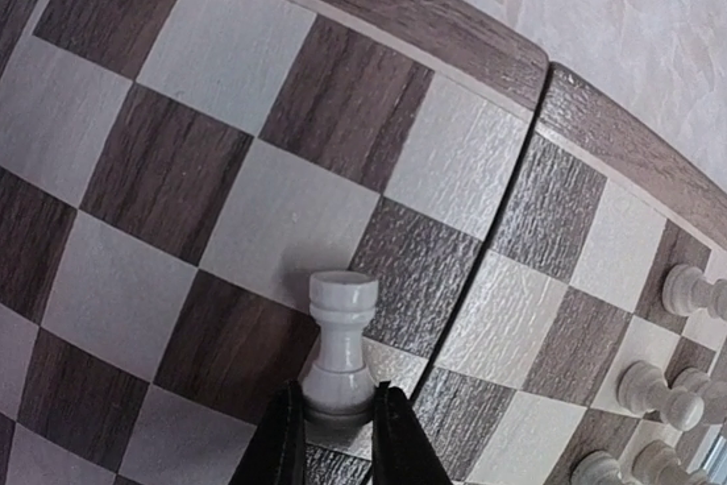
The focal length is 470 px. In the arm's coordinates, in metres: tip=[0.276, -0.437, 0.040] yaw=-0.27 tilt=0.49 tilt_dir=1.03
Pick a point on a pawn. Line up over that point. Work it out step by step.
Pawn: at (688, 291)
Spot straight below the gripper: (336, 407)
Error right in the picture ≈ 0.106 m
Error up in the picture ≈ 0.015 m
Picture right, in the arm's axes = (cos(yaw), sin(yaw)) = (cos(-0.27), sin(-0.27)) = (0.964, -0.267)
Picture up, in the arm's axes = (-sin(yaw), cos(yaw)) = (0.267, 0.964)
Move = error right × picture right + error up × picture up = 0.106 × (0.964, -0.267) + 0.015 × (0.267, 0.964) = (0.106, -0.014) m
Goal = tip + move = (0.276, -0.437) + (0.106, -0.014) = (0.382, -0.451) m
Distance to move = √(0.106² + (-0.014)²) = 0.107 m
Lined up before moving (within 0.02 m)? 0.107 ≥ 0.02, so no
